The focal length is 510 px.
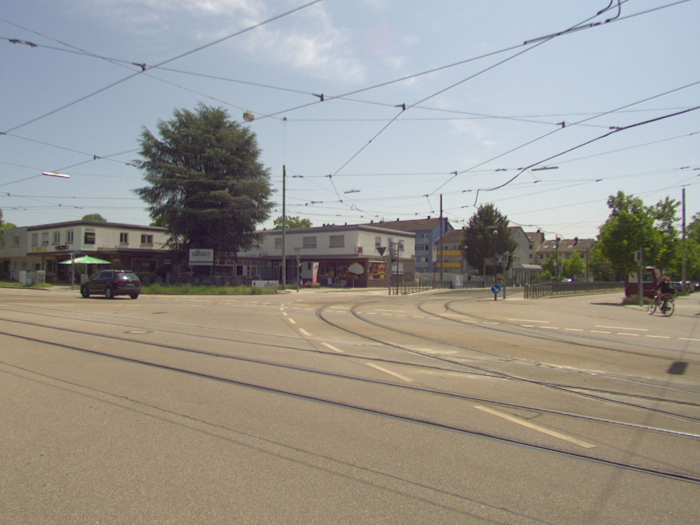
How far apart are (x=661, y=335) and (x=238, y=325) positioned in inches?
468

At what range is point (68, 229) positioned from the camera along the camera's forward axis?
54.4 metres

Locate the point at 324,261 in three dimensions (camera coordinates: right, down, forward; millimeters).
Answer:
(-3219, -76, 63567)

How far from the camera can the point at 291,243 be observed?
210 ft

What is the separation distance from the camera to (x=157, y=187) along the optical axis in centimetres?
5542

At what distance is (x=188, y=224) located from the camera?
47.8 metres

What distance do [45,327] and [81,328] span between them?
105 centimetres

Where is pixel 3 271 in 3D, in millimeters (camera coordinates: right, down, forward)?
(-50644, 1304, 69401)

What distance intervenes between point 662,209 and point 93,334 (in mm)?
52363

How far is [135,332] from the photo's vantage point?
39.8 feet

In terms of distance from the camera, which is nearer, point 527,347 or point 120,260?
point 527,347

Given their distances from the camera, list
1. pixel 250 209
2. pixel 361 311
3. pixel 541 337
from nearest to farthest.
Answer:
pixel 541 337, pixel 361 311, pixel 250 209

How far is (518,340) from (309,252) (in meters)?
50.6

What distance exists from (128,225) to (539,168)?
147 ft

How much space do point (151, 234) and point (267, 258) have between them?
1494 centimetres

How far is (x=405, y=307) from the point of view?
27.1m

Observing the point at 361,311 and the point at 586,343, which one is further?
the point at 361,311

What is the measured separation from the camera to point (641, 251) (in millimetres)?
32934

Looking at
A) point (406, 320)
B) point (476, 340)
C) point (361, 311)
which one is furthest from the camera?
point (361, 311)

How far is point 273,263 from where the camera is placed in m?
68.5

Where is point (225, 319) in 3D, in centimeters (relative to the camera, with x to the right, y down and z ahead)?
(-406, 181, 1624)

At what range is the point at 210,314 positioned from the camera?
17.8 m

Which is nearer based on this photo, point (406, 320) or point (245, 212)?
point (406, 320)
